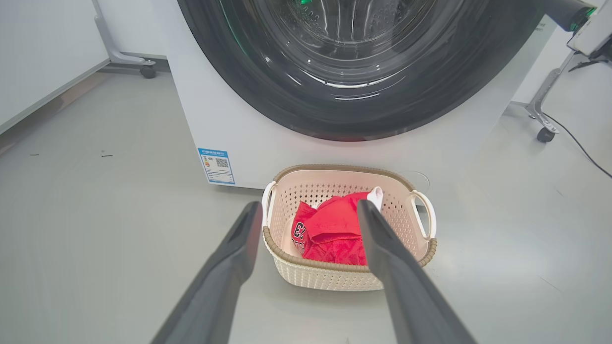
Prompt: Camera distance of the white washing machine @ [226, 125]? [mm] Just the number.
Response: 497

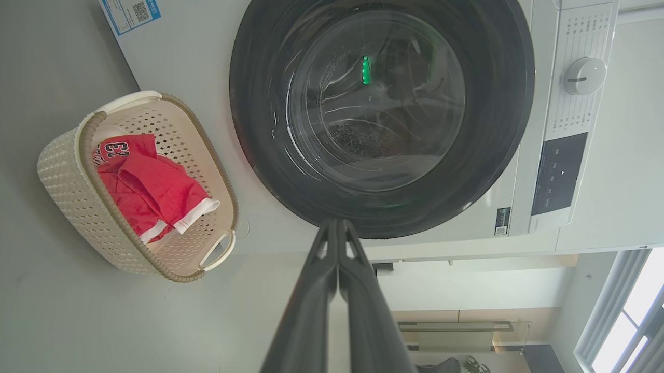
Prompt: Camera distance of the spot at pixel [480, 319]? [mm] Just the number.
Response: 3214

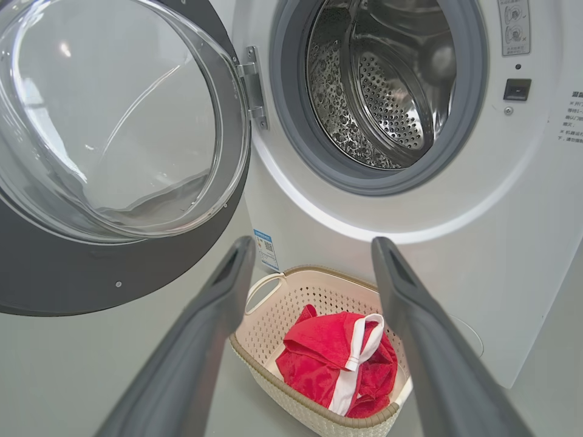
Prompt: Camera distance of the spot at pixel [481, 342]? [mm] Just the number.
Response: 429

